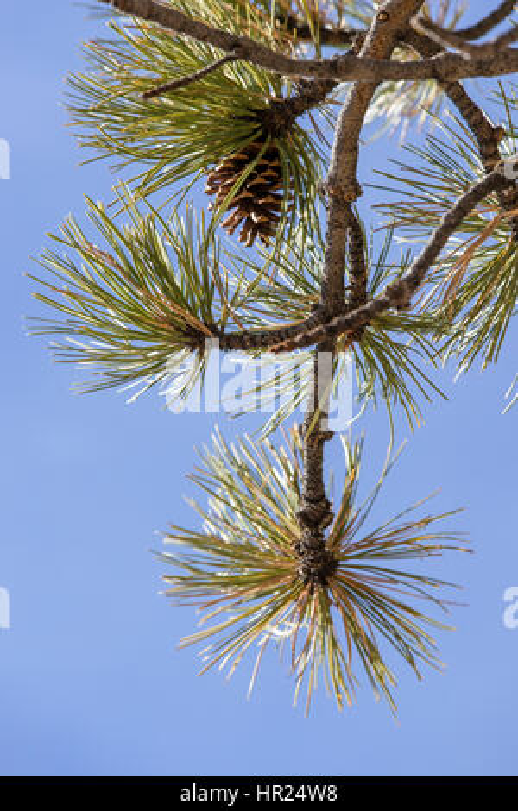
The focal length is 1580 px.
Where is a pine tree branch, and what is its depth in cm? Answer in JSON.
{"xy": [380, 301], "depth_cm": 113.2}
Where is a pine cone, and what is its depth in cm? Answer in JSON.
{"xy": [251, 192], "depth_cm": 146.9}
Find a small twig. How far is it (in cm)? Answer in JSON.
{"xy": [189, 78], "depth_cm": 108.5}
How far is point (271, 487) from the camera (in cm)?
147.3
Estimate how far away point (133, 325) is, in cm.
140.3
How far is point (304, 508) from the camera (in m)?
1.43
